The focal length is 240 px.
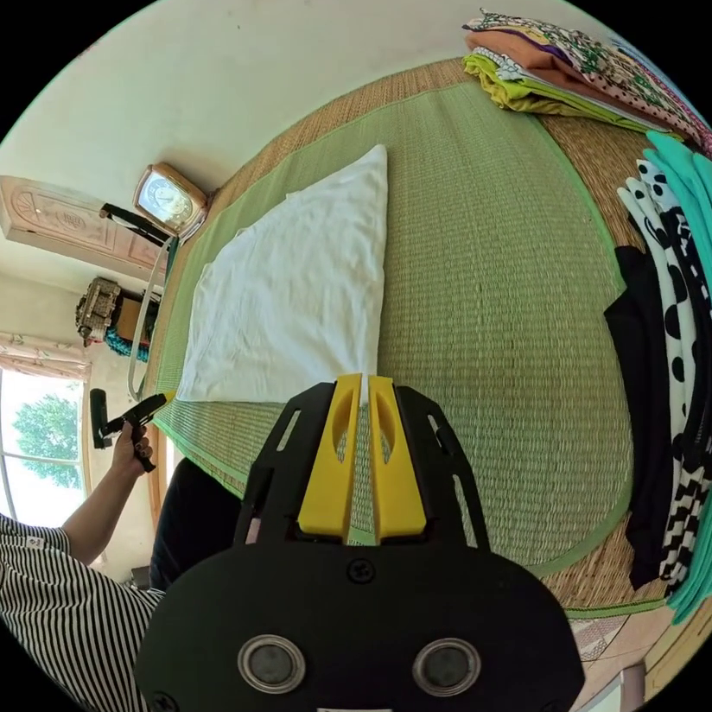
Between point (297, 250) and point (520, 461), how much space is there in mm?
426

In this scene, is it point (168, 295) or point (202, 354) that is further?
point (168, 295)

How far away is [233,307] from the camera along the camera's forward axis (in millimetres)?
490

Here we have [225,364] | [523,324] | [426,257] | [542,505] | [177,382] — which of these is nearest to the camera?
[542,505]

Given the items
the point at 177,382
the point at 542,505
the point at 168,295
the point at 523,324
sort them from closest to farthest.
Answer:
the point at 542,505 < the point at 523,324 < the point at 177,382 < the point at 168,295

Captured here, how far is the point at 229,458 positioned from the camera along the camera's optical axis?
390mm

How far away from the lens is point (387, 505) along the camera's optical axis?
0.06 meters

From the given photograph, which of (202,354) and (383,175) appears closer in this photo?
(383,175)

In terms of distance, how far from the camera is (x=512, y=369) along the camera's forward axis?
0.18 metres

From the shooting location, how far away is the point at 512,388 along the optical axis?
180mm

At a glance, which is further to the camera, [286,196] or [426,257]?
[286,196]

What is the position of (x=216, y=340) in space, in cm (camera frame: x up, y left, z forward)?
(4.2, 32.3, 50.9)

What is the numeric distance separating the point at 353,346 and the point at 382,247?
0.13 metres

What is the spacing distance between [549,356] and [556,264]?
9.7 centimetres

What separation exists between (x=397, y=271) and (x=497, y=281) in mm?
114

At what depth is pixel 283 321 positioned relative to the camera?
363 mm

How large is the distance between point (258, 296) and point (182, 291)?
67.3cm

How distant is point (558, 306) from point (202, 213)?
1342 mm

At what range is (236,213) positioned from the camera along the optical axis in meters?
0.66

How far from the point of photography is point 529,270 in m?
0.20

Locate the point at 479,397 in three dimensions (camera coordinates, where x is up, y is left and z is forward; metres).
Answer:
(-0.034, -0.109, 0.193)

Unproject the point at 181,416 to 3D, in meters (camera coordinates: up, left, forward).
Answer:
(-0.161, 0.509, 0.576)

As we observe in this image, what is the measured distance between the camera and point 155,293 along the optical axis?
6.491 feet
